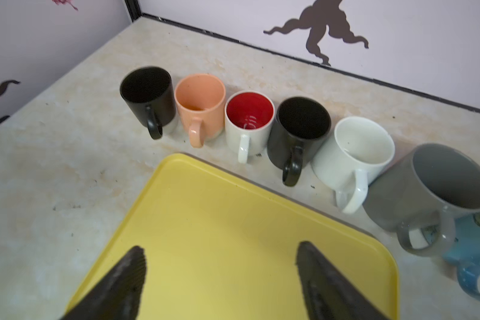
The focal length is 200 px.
Query: Is the cream-and-orange mug @ <199, 91> inside 5.4 inches of the manipulator's finger tips?
Result: No.
Query: Measured only along the gripper's pointing direction, how far away from the fingertips is the grey mug @ <441, 173>?
Result: About 6.1 inches.
Query: How far forward until the jaws are level with the yellow tray @ <217, 232>?
Result: About 6.1 inches.
Query: How much lateral travel brings the tool tip in line with the grey mug @ <441, 173>?
Result: Right 11.6 inches.
